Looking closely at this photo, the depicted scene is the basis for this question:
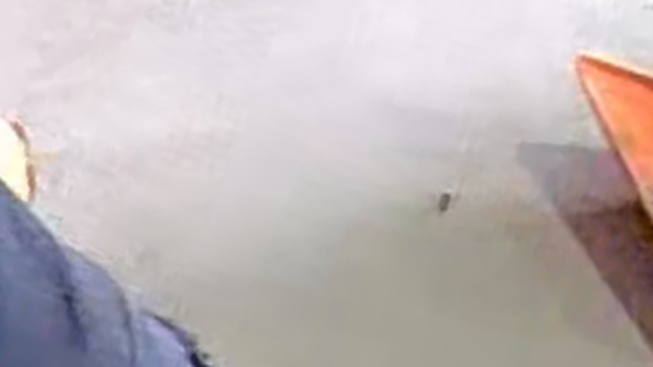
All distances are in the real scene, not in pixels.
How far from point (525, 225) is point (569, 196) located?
91 mm

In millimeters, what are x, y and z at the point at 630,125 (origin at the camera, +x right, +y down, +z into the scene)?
(254, -48, 1285)

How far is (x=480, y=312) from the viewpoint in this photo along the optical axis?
1.157 meters

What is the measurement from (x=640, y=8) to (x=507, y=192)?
36.3cm

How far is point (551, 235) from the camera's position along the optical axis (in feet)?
3.808

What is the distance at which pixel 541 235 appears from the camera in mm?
1166

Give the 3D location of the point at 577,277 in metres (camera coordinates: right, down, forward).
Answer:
(0.186, 0.070, 1.136)

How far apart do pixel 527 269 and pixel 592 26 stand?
41.6 centimetres

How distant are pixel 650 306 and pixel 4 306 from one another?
0.984 m

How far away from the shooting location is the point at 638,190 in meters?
1.213

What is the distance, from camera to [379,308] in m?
1.166

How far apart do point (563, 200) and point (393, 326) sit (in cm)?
20.1

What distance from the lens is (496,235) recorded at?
1175 mm

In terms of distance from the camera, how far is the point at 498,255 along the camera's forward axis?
3.848 feet

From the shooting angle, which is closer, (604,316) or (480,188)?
(604,316)

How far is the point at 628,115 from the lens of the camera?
1.291m

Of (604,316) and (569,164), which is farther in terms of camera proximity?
(569,164)

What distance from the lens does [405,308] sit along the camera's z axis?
3.806 feet

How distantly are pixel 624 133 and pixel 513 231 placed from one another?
0.561 feet

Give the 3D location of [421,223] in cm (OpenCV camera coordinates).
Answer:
(7.5, 3.2, 121.1)
